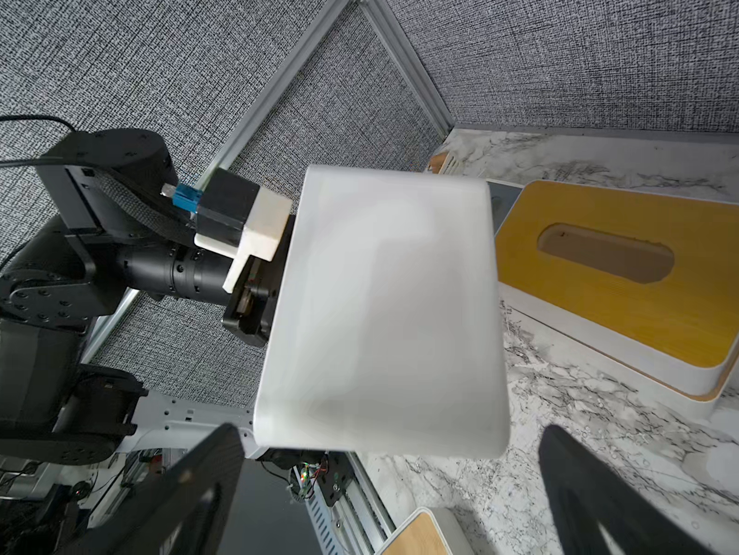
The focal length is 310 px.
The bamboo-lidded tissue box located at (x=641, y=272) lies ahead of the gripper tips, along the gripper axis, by 6.8 inches.
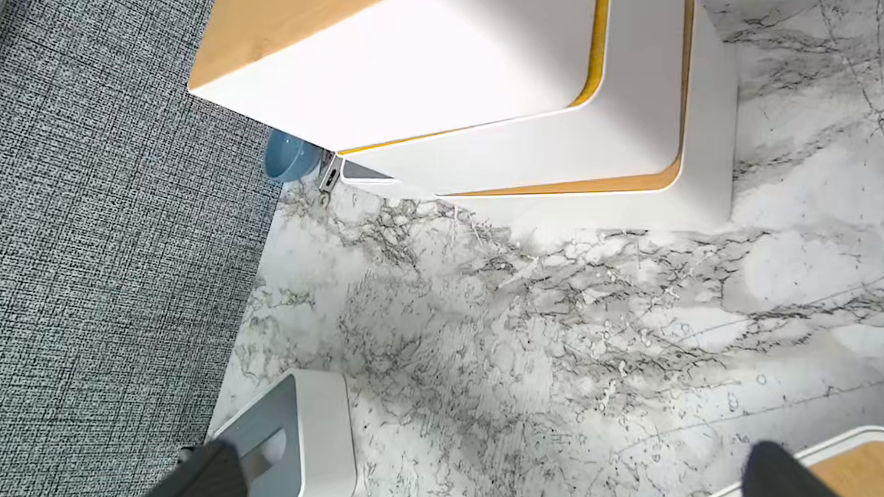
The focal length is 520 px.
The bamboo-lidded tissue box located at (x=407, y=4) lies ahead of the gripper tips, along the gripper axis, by 4.7 inches.
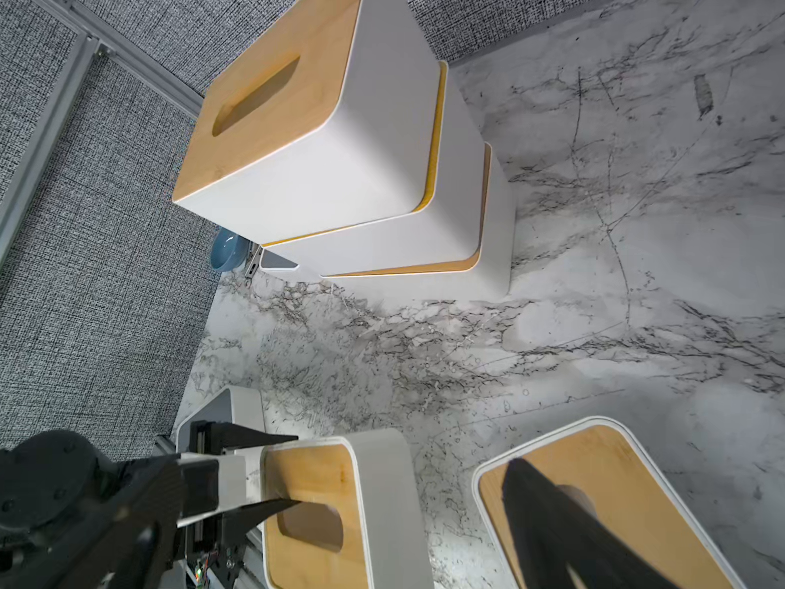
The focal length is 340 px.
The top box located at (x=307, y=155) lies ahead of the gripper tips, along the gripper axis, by 5.8 inches.
